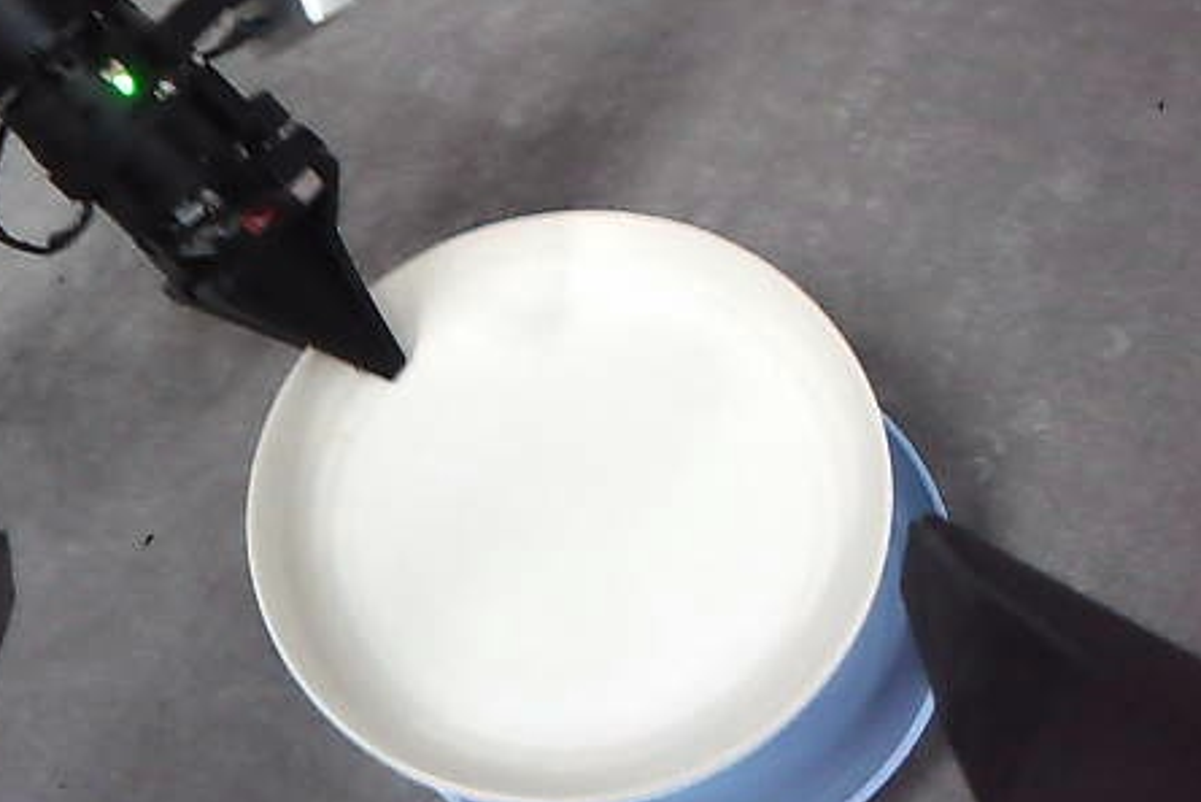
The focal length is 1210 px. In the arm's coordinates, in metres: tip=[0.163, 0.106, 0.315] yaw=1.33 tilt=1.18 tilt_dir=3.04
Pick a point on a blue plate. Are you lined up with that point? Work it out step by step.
Blue plate: at (859, 757)
Spot straight below the gripper: below the picture
Offset right in the picture ≈ 0.036 m
Offset up in the picture ≈ 0.092 m
Picture right, in the arm's axes = (cos(yaw), sin(yaw)) = (cos(1.33), sin(1.33)) = (0.238, 0.971)
Picture up, in the arm's axes = (-sin(yaw), cos(yaw)) = (-0.971, 0.238)
Move = offset right × picture right + offset up × picture up = 0.036 × (0.238, 0.971) + 0.092 × (-0.971, 0.238) = (-0.081, 0.057) m
New position = tip + move = (0.163, 0.106) + (-0.081, 0.057) = (0.082, 0.163) m
Length of the move = √((-0.081)² + 0.057²) = 0.099 m
Lined up (within 0.02 m)? 0.099 ≥ 0.02, so no
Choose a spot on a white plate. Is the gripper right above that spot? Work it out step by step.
White plate: at (576, 500)
Spot straight below the gripper: below the picture
Offset right in the picture ≈ -0.032 m
Offset up in the picture ≈ 0.157 m
Picture right, in the arm's axes = (cos(yaw), sin(yaw)) = (cos(1.33), sin(1.33)) = (0.238, 0.971)
Picture up, in the arm's axes = (-sin(yaw), cos(yaw)) = (-0.971, 0.238)
Move = offset right × picture right + offset up × picture up = -0.032 × (0.238, 0.971) + 0.157 × (-0.971, 0.238) = (-0.160, 0.006) m
New position = tip + move = (0.163, 0.106) + (-0.160, 0.006) = (0.003, 0.112) m
Length of the move = √((-0.160)² + 0.006²) = 0.160 m
Lined up (within 0.02 m)? 0.160 ≥ 0.02, so no
